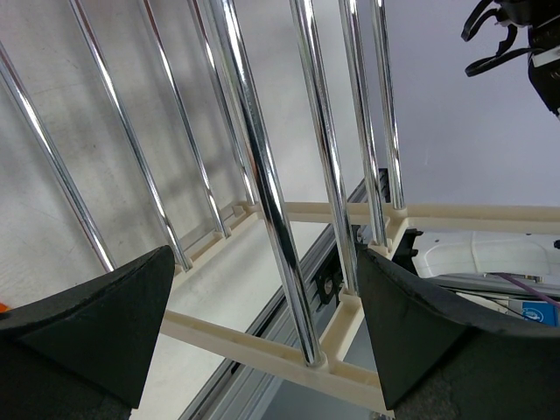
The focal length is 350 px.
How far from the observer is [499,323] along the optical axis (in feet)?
0.23

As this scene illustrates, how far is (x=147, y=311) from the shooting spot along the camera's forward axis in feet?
0.39

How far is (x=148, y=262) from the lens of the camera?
0.12m

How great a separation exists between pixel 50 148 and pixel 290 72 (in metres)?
0.36

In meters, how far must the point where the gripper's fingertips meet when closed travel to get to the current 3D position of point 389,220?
0.16

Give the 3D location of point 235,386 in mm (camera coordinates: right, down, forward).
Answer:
(-51, 209, 414)

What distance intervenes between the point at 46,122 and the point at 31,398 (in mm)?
232

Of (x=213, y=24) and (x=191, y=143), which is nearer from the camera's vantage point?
(x=213, y=24)

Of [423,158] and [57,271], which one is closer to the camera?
[57,271]

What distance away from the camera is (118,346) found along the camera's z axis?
0.10m

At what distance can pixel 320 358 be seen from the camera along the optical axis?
0.15m

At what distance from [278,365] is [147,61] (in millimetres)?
278

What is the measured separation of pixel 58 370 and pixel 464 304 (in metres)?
0.09

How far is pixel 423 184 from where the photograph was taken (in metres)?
0.84

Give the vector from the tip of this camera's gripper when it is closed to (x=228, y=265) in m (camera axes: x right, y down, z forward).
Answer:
(-0.053, 0.043, 0.254)

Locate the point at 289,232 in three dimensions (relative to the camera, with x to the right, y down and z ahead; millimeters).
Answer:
(4, 7, 130)

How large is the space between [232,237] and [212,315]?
0.09m

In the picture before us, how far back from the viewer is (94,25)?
265 mm

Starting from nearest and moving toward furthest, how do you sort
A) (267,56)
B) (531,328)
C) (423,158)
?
(531,328)
(267,56)
(423,158)

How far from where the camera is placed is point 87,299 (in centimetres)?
8.7

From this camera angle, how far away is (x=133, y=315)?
108 millimetres

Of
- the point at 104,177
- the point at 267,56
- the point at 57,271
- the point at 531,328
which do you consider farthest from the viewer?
the point at 267,56

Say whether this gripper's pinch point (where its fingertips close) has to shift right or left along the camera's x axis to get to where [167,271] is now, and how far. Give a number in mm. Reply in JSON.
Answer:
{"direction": "left", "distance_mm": 40}

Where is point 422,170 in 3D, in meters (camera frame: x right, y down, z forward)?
(0.346, -0.105, 0.824)

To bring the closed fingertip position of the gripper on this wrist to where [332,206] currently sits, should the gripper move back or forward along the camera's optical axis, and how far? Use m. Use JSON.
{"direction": "forward", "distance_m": 0.023}

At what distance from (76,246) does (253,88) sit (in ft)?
0.72

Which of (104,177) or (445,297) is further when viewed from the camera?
(104,177)
